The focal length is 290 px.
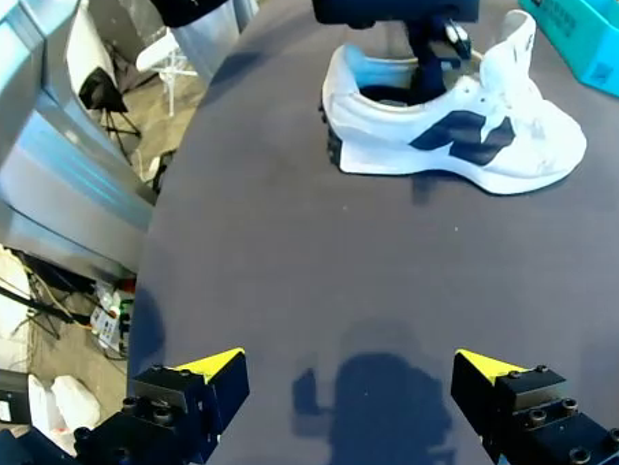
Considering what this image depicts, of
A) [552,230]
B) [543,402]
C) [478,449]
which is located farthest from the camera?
[552,230]

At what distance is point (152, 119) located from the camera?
1.81 metres

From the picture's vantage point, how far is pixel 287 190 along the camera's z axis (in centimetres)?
30.6

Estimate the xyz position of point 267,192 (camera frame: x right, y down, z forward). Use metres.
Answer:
(-0.047, -0.044, 0.312)

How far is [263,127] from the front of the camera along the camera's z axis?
1.162 feet

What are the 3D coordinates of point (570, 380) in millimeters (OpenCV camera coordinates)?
(239, 138, 157)

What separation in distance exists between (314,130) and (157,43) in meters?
2.07

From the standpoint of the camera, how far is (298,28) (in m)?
0.46

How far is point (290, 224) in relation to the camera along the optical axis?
28.9 cm

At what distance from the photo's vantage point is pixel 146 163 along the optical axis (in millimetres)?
1610

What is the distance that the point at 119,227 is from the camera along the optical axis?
0.58m

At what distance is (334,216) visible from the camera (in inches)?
11.04

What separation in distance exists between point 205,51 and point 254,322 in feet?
3.21

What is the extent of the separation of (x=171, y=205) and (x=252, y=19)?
0.49 m

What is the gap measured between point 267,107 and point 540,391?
404mm

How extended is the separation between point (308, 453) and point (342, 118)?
0.30m

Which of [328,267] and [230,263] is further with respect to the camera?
[230,263]

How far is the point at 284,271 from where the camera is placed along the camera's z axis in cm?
27.2

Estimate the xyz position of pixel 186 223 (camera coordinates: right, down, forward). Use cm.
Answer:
(-14.9, -1.2, 32.6)

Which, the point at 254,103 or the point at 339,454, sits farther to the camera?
the point at 254,103

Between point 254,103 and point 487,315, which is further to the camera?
point 254,103

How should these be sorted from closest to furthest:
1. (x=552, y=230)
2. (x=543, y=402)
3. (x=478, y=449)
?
1. (x=543, y=402)
2. (x=478, y=449)
3. (x=552, y=230)

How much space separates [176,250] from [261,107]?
220 mm
